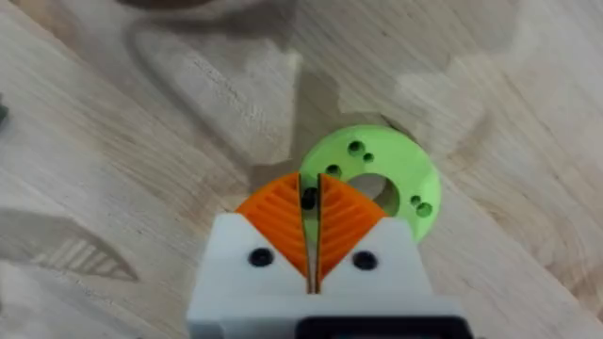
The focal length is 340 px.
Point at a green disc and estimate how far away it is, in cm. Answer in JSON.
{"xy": [365, 149], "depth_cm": 19.5}
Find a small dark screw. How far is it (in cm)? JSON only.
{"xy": [365, 259], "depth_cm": 13.5}
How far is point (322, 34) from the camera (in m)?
0.19
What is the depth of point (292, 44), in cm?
19.5
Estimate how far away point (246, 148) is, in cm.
21.4
